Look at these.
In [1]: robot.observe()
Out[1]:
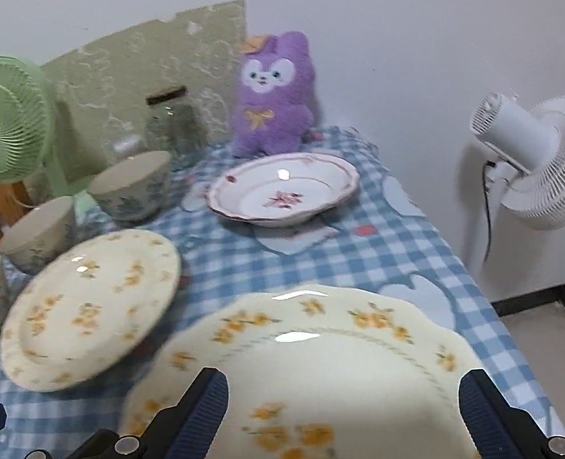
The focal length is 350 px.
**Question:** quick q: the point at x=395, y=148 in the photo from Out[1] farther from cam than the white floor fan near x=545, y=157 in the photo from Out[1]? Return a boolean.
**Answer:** True

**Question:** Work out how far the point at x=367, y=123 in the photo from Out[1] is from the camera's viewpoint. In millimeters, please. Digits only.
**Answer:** 668

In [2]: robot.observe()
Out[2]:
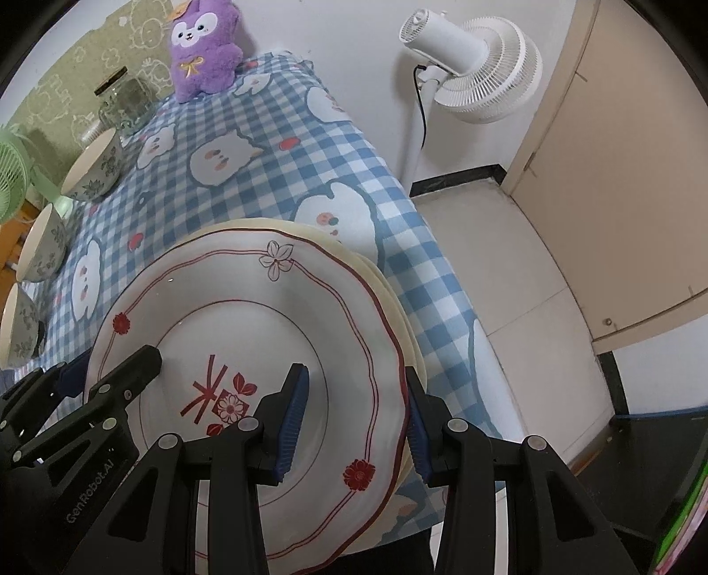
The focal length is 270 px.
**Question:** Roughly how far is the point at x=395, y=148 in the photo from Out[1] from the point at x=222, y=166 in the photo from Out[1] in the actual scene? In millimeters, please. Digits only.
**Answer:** 363

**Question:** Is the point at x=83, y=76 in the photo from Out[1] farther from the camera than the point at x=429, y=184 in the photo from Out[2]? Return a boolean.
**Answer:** False

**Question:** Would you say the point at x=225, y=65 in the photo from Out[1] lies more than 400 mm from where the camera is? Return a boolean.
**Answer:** True

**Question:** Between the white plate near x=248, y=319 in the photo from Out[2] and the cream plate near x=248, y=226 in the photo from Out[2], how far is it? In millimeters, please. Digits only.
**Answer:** 50

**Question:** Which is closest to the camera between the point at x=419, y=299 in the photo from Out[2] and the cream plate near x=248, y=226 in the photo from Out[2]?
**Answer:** cream plate near x=248, y=226 in the photo from Out[2]

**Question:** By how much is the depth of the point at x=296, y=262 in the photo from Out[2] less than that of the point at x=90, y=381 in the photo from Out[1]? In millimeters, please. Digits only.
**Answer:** 109

